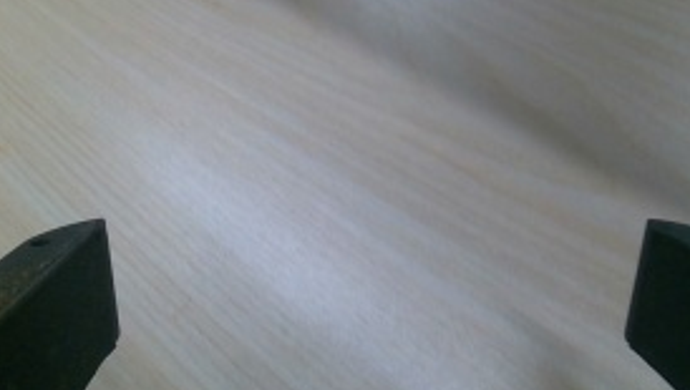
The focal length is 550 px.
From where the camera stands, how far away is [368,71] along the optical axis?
0.173m

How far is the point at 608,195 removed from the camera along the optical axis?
151mm

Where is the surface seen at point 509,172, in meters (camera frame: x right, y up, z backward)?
(0.046, 0.006, -0.155)

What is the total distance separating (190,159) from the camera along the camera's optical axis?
156mm

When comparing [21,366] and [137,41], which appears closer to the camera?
[21,366]

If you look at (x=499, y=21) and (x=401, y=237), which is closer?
(x=401, y=237)

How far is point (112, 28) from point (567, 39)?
15.1 centimetres

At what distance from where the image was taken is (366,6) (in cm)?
18.7

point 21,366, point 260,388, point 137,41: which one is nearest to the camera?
point 21,366

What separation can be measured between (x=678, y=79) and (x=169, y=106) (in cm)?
15.6

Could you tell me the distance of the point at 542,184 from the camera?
0.502 ft

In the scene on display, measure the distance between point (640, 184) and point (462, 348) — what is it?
6.9 cm

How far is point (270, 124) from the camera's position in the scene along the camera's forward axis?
0.532ft

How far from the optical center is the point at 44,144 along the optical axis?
0.526ft

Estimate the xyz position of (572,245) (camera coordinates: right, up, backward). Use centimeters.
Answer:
(5.9, -1.3, -14.4)

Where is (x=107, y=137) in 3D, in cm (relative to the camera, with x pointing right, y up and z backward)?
(-7.2, 1.7, -16.1)

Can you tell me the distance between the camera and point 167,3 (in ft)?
0.621

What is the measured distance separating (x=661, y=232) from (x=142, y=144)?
133 mm

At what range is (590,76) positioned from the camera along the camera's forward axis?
172 millimetres

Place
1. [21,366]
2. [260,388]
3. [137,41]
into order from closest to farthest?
1. [21,366]
2. [260,388]
3. [137,41]

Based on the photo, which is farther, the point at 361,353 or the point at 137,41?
the point at 137,41

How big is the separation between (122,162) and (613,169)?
0.458 ft

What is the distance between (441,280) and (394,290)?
0.041 feet
